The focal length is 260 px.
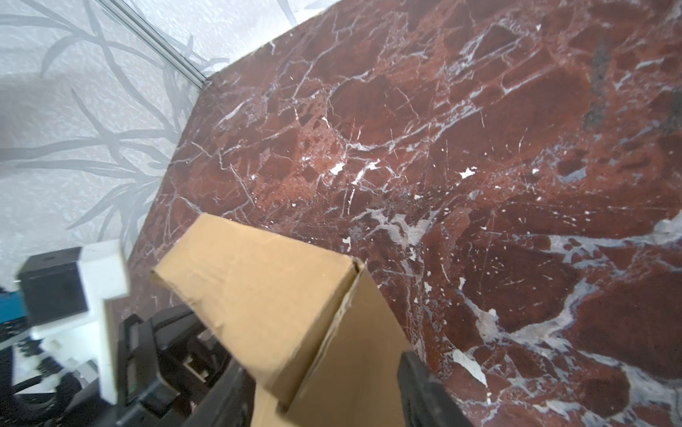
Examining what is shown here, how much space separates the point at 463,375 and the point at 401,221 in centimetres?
13.4

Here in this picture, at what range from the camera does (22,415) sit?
145mm

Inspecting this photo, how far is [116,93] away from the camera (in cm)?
62.8

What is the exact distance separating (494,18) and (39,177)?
2.811 feet

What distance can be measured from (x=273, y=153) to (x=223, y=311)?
1.182ft

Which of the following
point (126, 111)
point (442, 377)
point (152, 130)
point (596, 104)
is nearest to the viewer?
point (442, 377)

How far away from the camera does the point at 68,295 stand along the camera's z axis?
136mm

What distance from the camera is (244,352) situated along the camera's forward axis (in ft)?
0.30

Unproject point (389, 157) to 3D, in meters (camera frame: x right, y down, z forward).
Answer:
(0.056, -0.062, 0.316)

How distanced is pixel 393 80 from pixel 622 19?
0.21 metres

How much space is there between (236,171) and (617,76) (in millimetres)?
491

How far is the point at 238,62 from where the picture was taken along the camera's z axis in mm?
669

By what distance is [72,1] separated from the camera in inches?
22.06

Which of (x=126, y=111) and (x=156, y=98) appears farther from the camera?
(x=156, y=98)

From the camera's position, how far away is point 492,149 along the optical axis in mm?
261

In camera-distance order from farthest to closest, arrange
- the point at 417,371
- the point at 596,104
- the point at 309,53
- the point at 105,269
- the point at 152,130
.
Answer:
1. the point at 152,130
2. the point at 309,53
3. the point at 596,104
4. the point at 105,269
5. the point at 417,371

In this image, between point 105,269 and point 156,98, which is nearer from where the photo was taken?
point 105,269

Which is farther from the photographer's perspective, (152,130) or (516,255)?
(152,130)

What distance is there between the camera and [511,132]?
0.26 metres

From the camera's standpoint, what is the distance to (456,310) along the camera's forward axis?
22.5 cm

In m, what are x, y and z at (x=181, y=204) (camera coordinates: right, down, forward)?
(-0.348, -0.019, 0.544)

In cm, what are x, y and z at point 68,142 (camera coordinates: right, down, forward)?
(-62.3, -15.3, 55.3)

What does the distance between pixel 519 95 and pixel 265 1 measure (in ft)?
1.89
